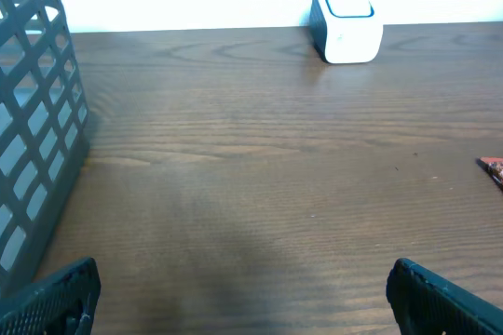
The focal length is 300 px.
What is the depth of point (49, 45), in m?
0.212
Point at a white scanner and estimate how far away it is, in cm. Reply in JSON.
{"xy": [346, 24], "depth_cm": 42.8}
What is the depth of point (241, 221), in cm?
26.5
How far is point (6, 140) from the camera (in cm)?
17.1
